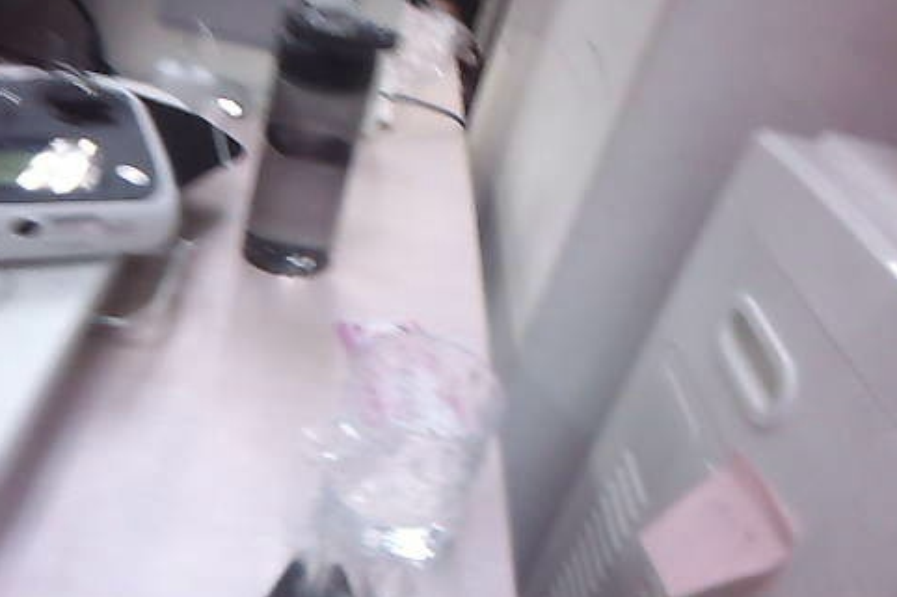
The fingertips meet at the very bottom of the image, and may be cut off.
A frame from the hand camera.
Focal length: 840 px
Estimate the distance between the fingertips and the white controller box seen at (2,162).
0.424 m.
